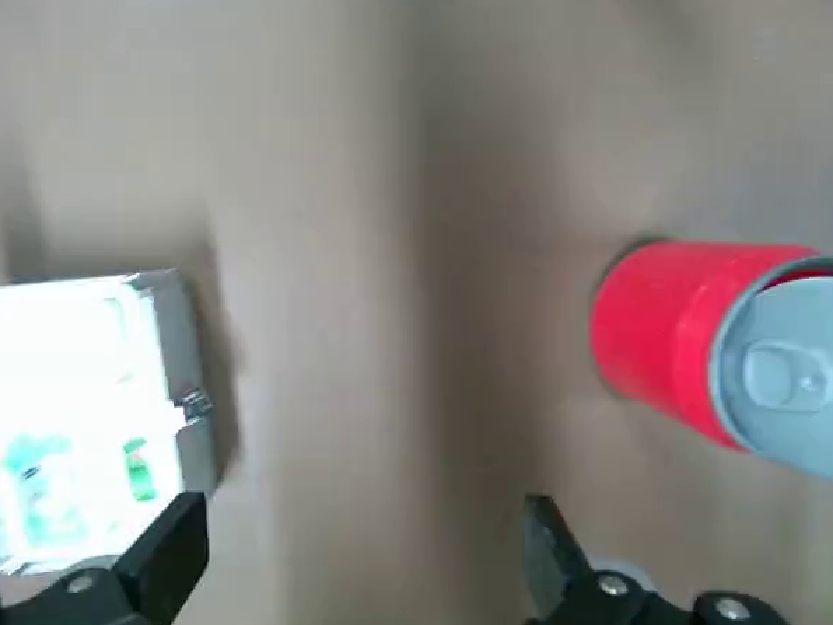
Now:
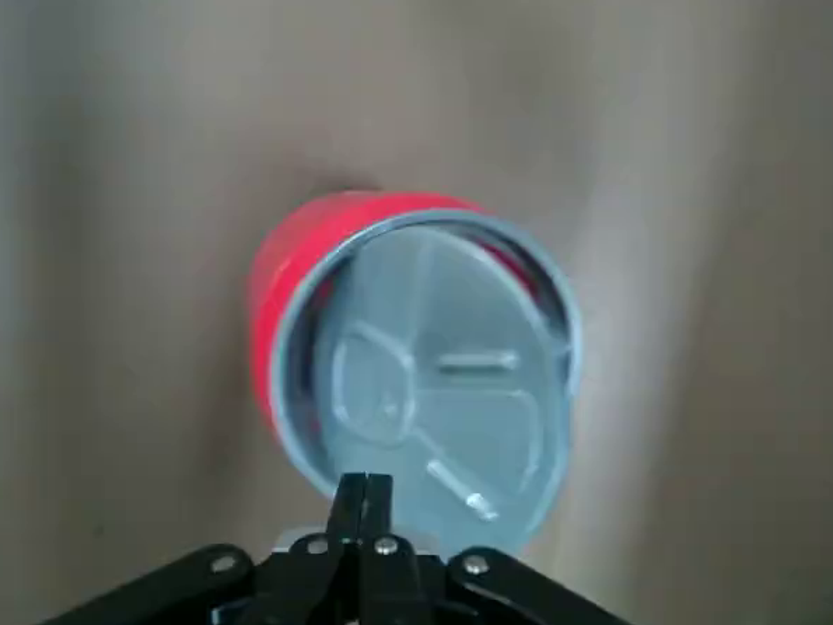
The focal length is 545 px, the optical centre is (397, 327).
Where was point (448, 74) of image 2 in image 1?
[708, 140]
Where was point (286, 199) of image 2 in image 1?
[606, 260]
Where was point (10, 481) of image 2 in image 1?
[454, 489]
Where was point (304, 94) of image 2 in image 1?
[608, 184]
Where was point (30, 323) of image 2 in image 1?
[456, 380]
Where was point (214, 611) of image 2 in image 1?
on the gripper
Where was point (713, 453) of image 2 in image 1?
out of view
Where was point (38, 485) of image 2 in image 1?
[471, 490]
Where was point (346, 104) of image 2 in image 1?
[638, 183]
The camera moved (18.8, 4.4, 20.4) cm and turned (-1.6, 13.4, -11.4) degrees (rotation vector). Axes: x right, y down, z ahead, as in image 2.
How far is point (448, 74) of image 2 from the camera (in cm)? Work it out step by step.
In image 1: (708, 140)
Lens distortion: small
Corrected for the turn = (708, 140) rotated by (1.6, -13.4, 11.4) degrees = (587, 190)
Parallax in x = 587 - 448 = 139 px
Pixels from centre = 587 - 397 = 190 px
Depth = (focal length · move right - pixels from centre · move ahead) / parallax = (545 · 18.8 - 190 · 20.4) / 139 = (10246 - 3876) / 139 = 6370 / 139 = 45.8 cm
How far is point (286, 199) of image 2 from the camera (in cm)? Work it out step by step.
In image 1: (606, 260)
Lens distortion: small
Corrected for the turn = (606, 260) rotated by (1.6, -13.4, 11.4) degrees = (480, 277)
Parallax in x = 480 - 286 = 194 px
Pixels from centre = 480 - 397 = 83 px
Depth = (focal length · move right - pixels from centre · move ahead) / parallax = (545 · 18.8 - 83 · 20.4) / 194 = (10246 - 1693.2) / 194 = 8552.8 / 194 = 44.1 cm
